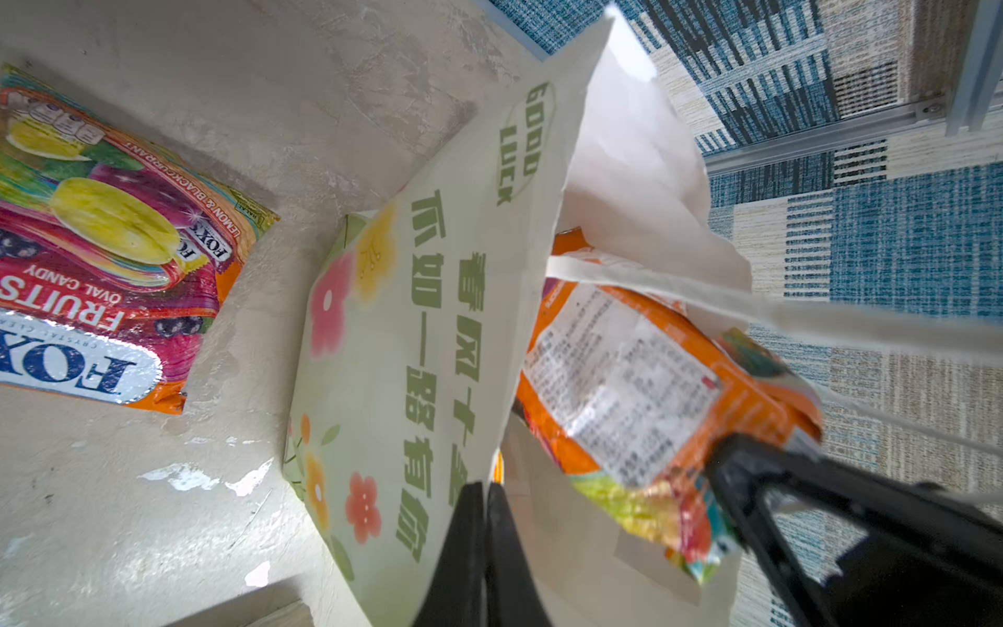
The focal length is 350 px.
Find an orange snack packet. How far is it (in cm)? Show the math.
Position in the image: (635, 393)
Edge pixels: (578, 489), (703, 334)
Size in the image = √((703 - 578)² + (489 - 334)²) = 199 px
True size ≈ 6.8 cm
Distance = focal length × true size / size in the image = 350 × 6.8 / 199 = 12.0 cm
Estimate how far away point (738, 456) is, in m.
0.107
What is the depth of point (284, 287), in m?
0.275
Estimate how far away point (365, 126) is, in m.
0.314
